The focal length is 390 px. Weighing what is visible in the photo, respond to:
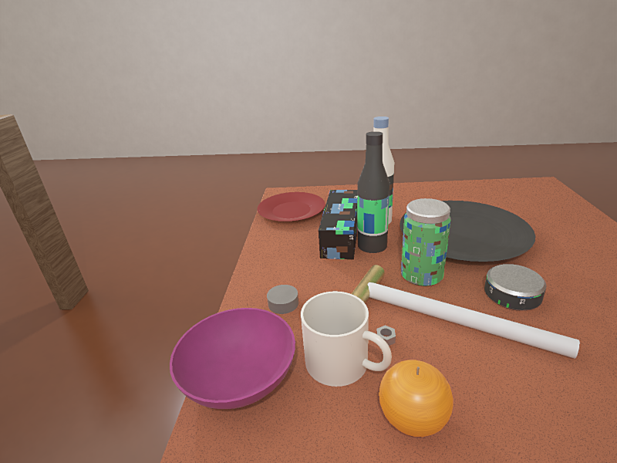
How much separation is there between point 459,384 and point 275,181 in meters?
2.525

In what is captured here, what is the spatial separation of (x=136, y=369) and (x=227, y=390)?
1.069m

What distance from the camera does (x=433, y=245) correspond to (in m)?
0.619

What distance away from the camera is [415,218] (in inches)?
24.12

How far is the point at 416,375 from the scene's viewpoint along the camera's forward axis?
0.416 metres

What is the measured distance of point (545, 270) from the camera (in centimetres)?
68.3

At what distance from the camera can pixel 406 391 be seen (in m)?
0.406

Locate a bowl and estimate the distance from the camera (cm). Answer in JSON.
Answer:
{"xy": [233, 357], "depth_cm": 54.7}

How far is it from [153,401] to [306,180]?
1933 millimetres

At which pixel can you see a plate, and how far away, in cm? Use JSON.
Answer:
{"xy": [291, 206], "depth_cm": 97.5}

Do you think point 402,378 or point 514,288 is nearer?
point 402,378

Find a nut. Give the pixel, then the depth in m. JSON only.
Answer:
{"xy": [387, 332], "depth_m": 0.568}

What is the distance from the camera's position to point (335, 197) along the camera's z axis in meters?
0.858

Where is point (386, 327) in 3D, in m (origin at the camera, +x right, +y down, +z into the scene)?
(0.115, 0.141, 0.566)

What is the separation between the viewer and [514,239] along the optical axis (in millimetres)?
759

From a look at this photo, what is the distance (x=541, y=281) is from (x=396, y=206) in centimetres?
39.9

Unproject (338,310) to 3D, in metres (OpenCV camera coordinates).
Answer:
(0.043, 0.111, 0.543)

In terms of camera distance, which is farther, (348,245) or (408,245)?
(348,245)

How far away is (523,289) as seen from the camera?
1.927ft
